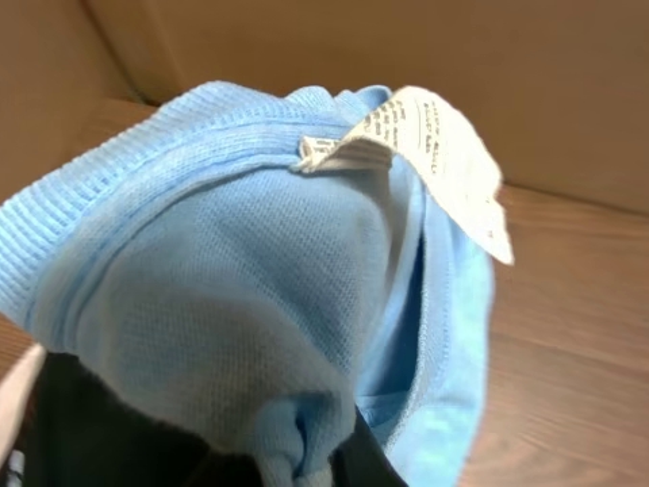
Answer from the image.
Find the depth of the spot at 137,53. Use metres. 0.472 metres
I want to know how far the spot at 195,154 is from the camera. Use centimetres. 10.9 centimetres
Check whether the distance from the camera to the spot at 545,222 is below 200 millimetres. No
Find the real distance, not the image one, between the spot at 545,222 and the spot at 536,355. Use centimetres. 14.1 centimetres
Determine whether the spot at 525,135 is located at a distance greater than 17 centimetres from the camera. Yes
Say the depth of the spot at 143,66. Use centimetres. 48.6 centimetres
